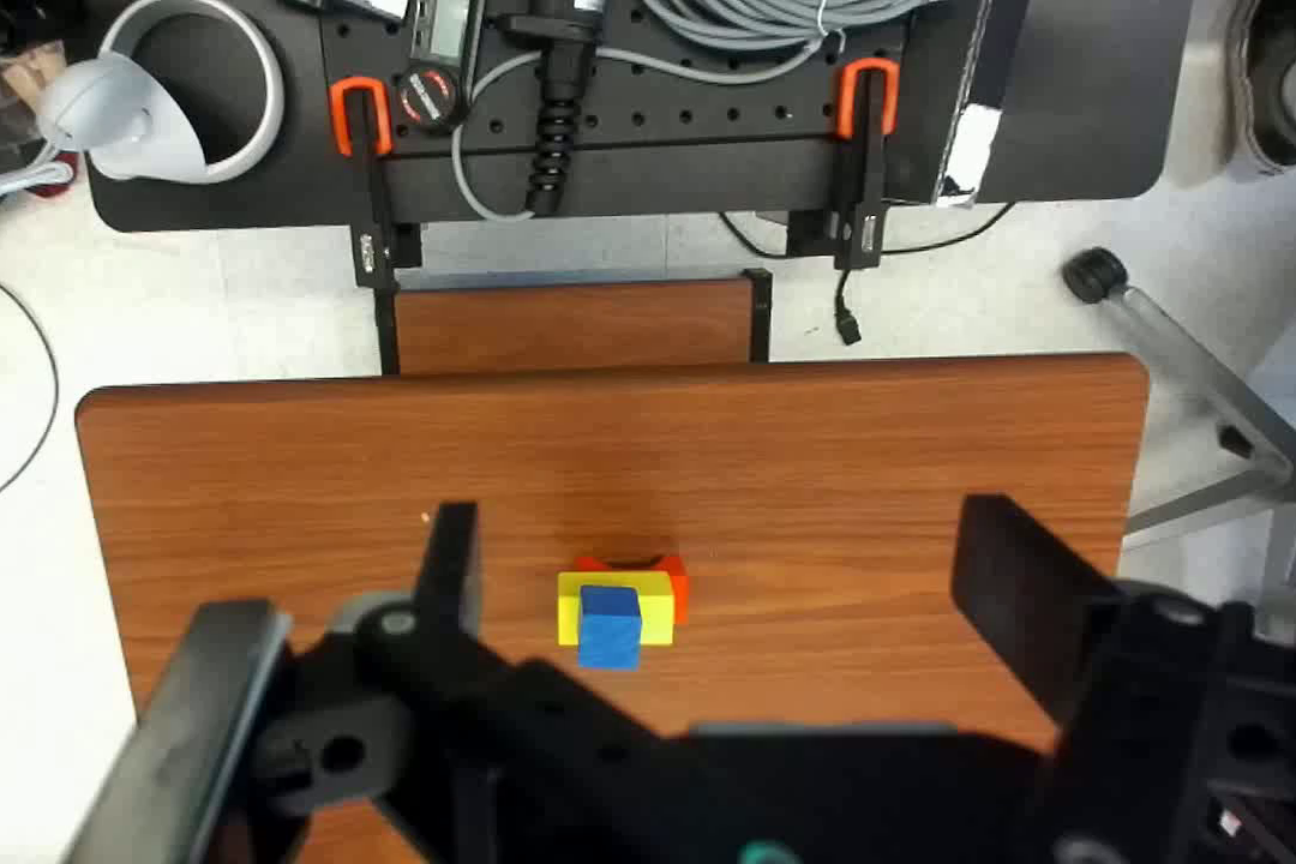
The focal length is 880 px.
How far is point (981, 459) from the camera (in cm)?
50.4
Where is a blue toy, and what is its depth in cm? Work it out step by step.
Pixel: (607, 604)
Edge pixels: (608, 667), (611, 587)
Size in pixels = √((611 - 608)² + (667 - 587)²) = 80 px
Real size ≈ 4.0 cm
Depth = focal length × real size / size in pixels = 880 × 4.0 / 80 = 44.0 cm
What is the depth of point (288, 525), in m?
0.517
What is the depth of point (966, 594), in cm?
15.8
